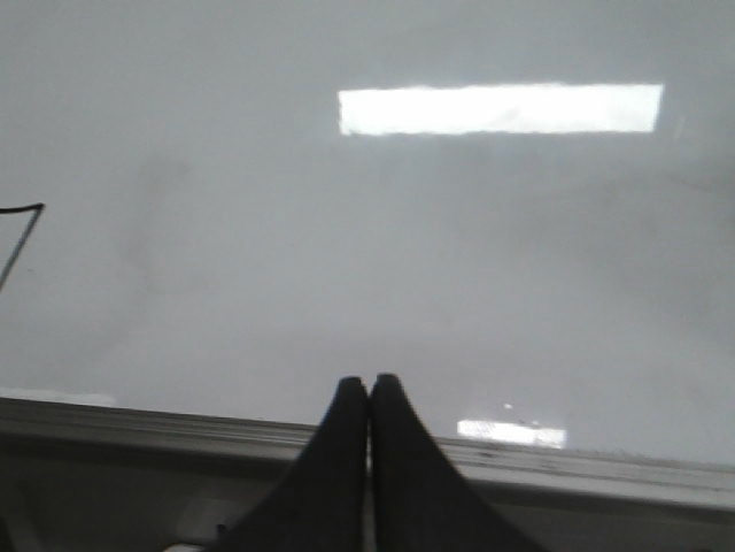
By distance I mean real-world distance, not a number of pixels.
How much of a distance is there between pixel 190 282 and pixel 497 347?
0.536ft

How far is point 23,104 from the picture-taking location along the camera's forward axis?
33.8 centimetres

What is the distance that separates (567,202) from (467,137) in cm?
6.2

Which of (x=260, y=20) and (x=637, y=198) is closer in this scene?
(x=637, y=198)

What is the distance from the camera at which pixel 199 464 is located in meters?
0.284

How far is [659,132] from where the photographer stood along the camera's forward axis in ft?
0.944

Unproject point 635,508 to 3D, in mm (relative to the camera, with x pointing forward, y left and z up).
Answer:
(251, -117, -108)

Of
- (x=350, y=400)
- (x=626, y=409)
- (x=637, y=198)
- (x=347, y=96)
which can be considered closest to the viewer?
(x=350, y=400)

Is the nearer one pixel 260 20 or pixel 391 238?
pixel 391 238

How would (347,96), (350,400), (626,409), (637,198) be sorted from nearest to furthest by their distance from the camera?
(350,400) < (626,409) < (637,198) < (347,96)

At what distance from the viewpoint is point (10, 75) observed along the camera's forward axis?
343mm

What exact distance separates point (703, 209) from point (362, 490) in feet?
0.869

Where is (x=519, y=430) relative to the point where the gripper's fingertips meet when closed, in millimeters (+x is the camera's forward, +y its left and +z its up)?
(147, -68, -46)

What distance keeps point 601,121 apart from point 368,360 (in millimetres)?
172

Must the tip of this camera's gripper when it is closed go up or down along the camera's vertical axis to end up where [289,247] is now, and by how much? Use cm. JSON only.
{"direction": "up", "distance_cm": 4.0}

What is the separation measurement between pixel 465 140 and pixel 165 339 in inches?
7.44

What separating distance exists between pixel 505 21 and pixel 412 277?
151 millimetres

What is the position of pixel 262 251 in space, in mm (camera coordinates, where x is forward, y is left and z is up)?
(299, 58, 7)

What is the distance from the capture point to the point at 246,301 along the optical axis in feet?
0.965

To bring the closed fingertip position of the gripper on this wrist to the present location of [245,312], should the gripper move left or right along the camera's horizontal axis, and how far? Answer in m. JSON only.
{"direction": "left", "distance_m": 0.067}

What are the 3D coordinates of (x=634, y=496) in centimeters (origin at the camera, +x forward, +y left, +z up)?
(24.8, -11.4, -10.1)

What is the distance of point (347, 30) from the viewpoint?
1.051 feet

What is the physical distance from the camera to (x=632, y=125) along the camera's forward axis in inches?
11.42

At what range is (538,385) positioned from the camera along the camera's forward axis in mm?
267

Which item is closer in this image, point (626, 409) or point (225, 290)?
point (626, 409)

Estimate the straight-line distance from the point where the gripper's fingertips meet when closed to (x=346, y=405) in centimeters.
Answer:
2.1

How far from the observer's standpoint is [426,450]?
0.085 m
